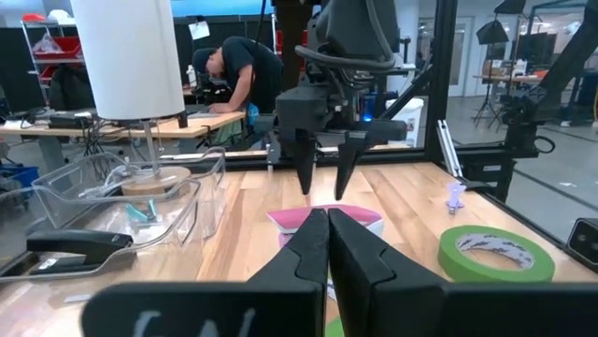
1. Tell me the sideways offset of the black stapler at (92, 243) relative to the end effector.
290 mm left.
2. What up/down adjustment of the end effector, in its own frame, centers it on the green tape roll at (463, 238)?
It's 169 mm down.
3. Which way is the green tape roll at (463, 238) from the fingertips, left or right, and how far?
Around 209 mm right.
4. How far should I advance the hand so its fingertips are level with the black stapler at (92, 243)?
Around 244 mm to go.
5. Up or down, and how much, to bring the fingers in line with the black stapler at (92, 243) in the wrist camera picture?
Nudge it 171 mm down.
